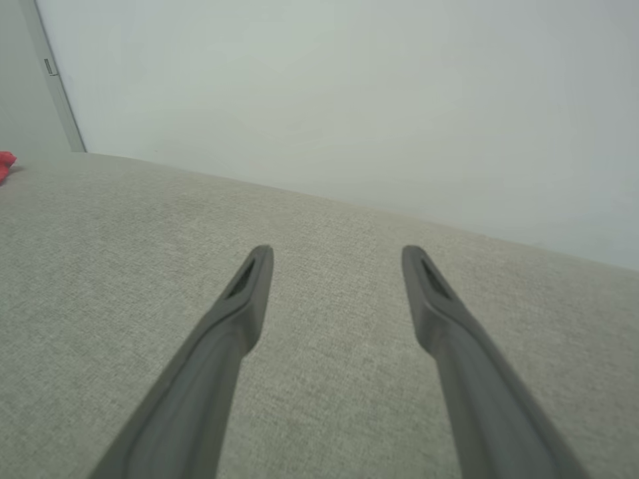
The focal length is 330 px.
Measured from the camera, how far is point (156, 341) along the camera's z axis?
18.1 cm

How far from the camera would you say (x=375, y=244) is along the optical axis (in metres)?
0.28

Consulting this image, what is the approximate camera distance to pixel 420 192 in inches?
19.93

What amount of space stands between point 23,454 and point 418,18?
523mm

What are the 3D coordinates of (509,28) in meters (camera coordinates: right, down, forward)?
(0.225, -0.250, 0.365)

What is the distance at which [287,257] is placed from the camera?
252 millimetres

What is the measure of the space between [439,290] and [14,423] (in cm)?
19.0

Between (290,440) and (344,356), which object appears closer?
(290,440)

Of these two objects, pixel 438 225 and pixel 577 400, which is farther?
pixel 438 225

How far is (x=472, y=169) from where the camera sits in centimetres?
45.5

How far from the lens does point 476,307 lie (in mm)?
206

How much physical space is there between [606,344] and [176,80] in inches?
28.83

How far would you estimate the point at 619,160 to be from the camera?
0.37m

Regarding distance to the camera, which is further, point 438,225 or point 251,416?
point 438,225

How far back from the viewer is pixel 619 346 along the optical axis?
0.18 m

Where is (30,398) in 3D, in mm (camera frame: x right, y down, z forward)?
(-136, 75, 153)

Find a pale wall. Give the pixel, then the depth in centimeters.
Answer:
(374, 100), 47.5 centimeters

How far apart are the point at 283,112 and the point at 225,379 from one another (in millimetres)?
542
